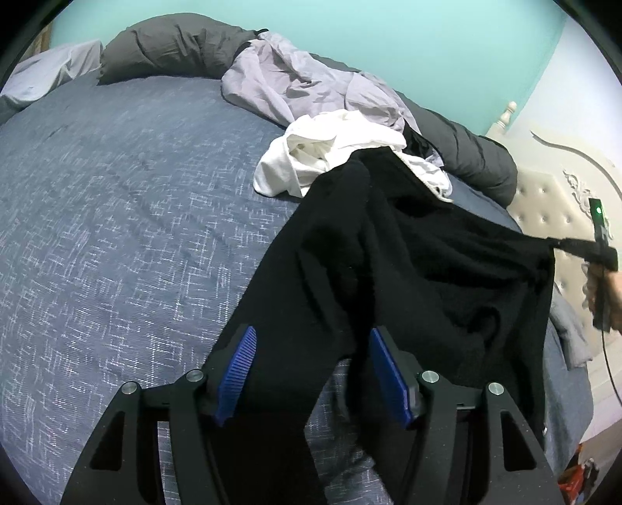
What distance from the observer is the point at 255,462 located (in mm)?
102

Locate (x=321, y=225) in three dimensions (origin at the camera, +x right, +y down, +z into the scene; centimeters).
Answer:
(0.8, -3.2, 19.5)

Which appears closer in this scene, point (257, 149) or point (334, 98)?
point (257, 149)

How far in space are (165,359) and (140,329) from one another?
27 millimetres

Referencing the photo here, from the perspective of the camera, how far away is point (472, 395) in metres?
0.061

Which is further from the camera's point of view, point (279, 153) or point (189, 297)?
point (279, 153)

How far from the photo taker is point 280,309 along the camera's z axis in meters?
0.163

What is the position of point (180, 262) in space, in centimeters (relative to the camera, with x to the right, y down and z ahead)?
(-10.4, -0.2, 16.9)

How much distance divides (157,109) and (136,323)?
415 millimetres

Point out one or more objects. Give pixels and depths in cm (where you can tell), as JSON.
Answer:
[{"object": "blue bed cover", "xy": [117, 194], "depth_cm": 17.4}, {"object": "black garment", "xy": [408, 253]}, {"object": "white garment", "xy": [323, 155], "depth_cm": 31.5}]

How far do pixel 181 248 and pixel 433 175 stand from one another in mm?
506

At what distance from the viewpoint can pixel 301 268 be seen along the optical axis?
182 millimetres

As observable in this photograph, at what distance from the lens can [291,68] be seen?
1.497 ft

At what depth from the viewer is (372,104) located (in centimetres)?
43.6

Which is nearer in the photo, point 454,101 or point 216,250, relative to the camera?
point 216,250

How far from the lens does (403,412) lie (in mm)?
62

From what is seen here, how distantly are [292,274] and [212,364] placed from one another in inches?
4.27

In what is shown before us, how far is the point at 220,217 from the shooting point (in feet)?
0.705
